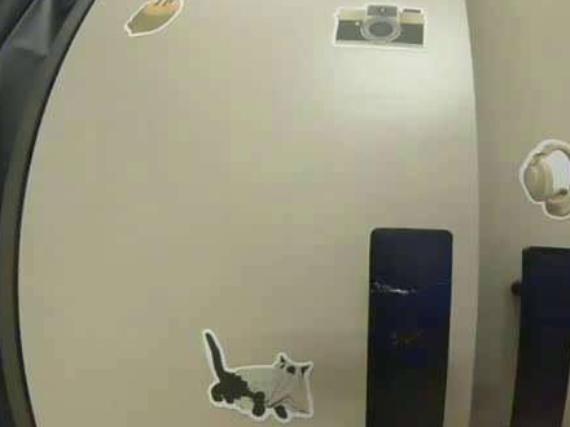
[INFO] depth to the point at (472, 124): 15.7 centimetres
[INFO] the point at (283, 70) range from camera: 18.1 centimetres
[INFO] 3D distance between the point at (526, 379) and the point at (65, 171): 24.9 centimetres
